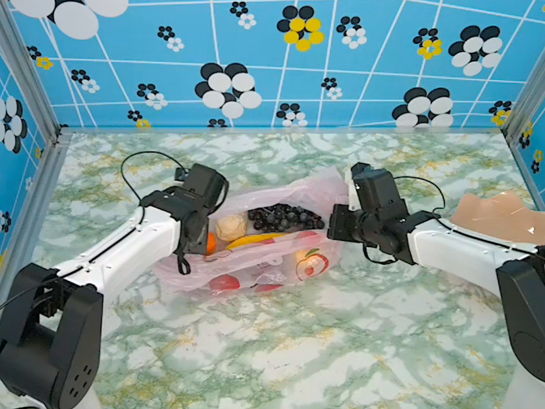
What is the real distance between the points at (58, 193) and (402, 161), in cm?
81.2
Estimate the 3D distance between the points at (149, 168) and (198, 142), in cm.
13.8
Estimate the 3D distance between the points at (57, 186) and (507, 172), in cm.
106.1
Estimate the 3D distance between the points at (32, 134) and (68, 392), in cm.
86.4
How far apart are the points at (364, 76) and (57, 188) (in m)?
0.771
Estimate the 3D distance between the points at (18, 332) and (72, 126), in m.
0.862
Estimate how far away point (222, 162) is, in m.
1.163
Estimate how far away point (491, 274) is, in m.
0.558
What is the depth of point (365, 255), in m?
0.845
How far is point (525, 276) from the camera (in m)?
0.503
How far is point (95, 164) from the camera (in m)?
1.160
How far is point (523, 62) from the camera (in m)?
1.113
